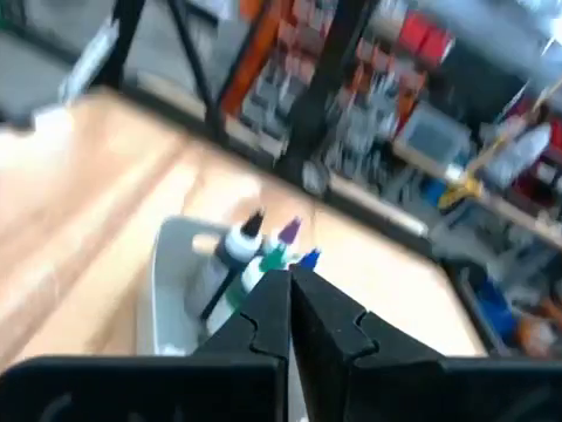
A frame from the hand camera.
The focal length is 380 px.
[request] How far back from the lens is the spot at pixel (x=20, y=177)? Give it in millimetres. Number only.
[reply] 368
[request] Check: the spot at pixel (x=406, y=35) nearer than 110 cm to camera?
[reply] no
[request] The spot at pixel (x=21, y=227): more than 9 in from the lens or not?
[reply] yes
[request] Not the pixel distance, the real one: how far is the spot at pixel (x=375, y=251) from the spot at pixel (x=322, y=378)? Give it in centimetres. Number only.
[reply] 62.1
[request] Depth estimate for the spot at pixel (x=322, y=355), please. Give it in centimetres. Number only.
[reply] 7.4
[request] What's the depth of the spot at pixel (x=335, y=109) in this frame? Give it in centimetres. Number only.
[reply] 63.9
